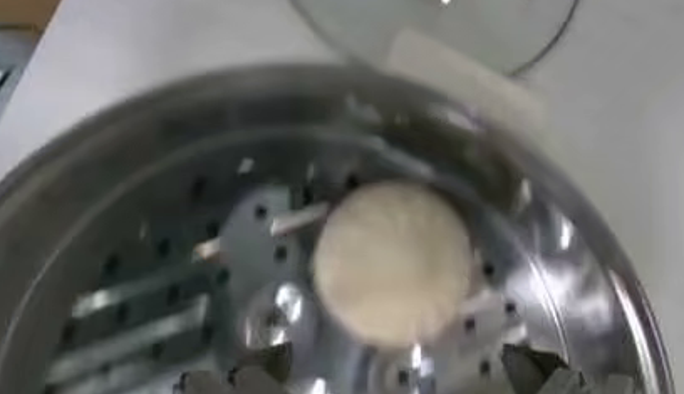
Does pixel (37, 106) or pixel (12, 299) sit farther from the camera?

pixel (37, 106)

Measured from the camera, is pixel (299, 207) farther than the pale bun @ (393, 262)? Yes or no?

yes

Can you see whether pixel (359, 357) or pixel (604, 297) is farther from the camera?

pixel (359, 357)

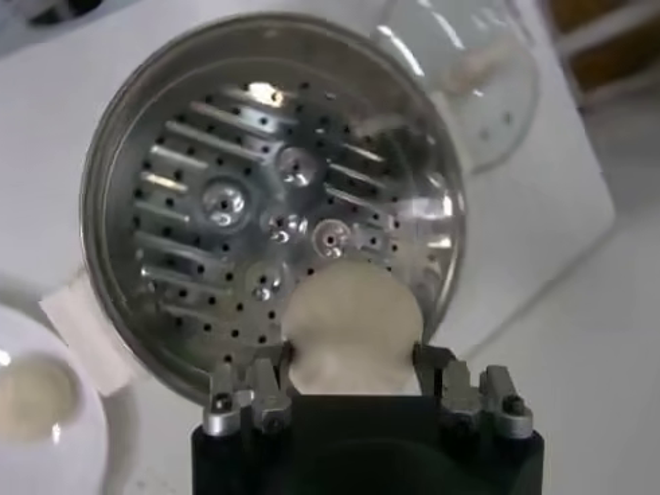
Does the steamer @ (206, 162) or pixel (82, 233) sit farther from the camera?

steamer @ (206, 162)

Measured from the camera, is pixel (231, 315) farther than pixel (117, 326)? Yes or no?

yes

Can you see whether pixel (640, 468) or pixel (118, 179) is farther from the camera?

pixel (640, 468)

